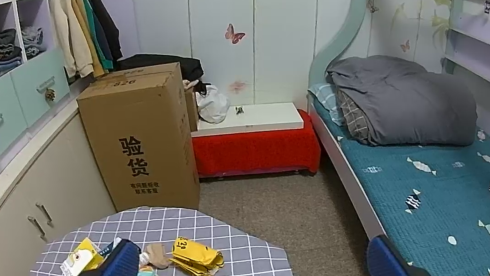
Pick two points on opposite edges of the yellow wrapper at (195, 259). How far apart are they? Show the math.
Actual size ≈ 9.6 cm
Edge pixels: (171, 250), (218, 269)
Size in the image = √((218 − 171)² + (269 − 250)²) = 51 px
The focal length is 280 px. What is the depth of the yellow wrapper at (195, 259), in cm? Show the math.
Distance = focal length × actual size ÷ size in the image = 280 × 9.6 ÷ 51 = 52.7 cm
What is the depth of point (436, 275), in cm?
71.2
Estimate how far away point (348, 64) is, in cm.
162.5
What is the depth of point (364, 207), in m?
1.117
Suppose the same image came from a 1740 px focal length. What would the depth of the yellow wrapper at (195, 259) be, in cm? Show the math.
Distance = focal length × actual size ÷ size in the image = 1740 × 9.6 ÷ 51 = 327.5 cm
